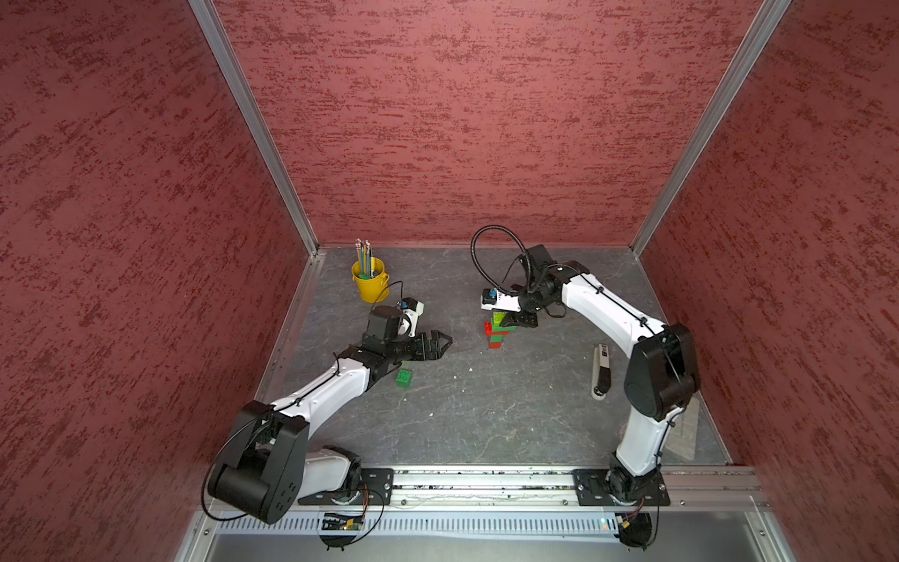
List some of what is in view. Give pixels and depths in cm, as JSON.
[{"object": "pencils in cup", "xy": [364, 258], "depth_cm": 100.8}]
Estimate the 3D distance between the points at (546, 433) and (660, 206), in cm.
80.4
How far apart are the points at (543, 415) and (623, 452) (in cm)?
23.7
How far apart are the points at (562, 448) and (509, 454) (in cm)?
12.9
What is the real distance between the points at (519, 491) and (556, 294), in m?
0.460
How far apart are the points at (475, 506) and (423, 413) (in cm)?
23.3
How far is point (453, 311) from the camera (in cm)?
105.9
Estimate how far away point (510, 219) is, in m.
1.162
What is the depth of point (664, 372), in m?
0.488
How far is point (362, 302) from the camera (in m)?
1.085
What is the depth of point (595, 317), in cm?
59.2
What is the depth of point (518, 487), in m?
0.770
